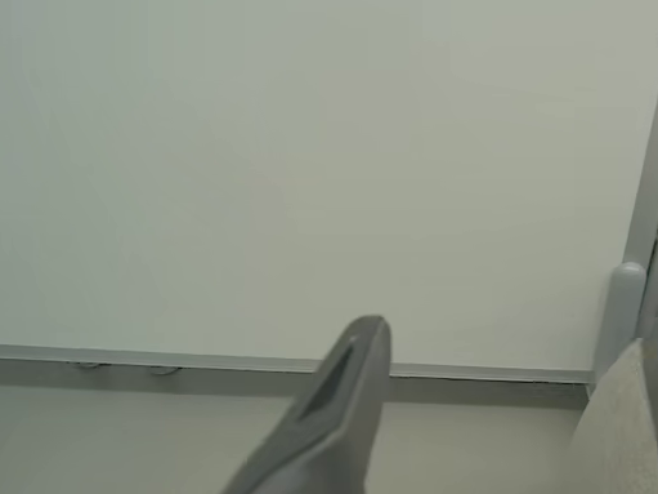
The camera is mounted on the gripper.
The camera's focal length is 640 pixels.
Q: Depth check: which is nearer the camera, the spot at <4, 410> or the spot at <265, 159>? Tell me briefly.
A: The spot at <265, 159> is closer to the camera.
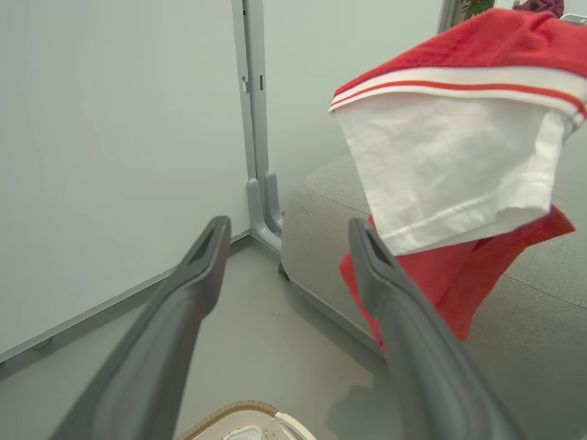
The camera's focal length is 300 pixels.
Q: Depth check: which is nearer the camera, the spot at <123, 165> or the spot at <468, 132>? Tell me briefly.
A: The spot at <468, 132> is closer to the camera.
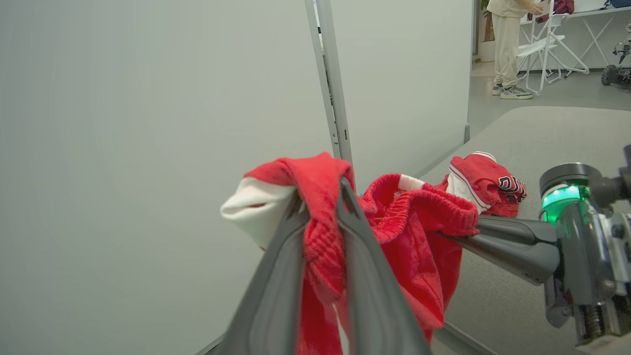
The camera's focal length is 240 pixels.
Q: Depth check: which is nearer the camera, the spot at <453, 13> or the spot at <561, 72>? Tell me briefly.
A: The spot at <453, 13> is closer to the camera.
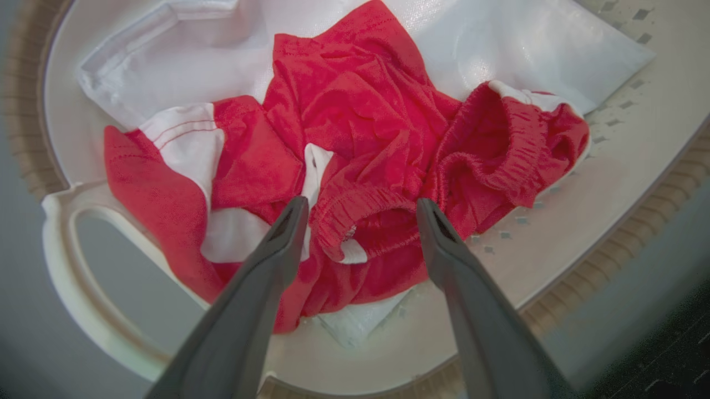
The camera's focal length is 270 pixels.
Q: Depth check: which is nearer the camera, the spot at <188, 169> or the spot at <239, 14>? Tell me briefly.
A: The spot at <188, 169> is closer to the camera.
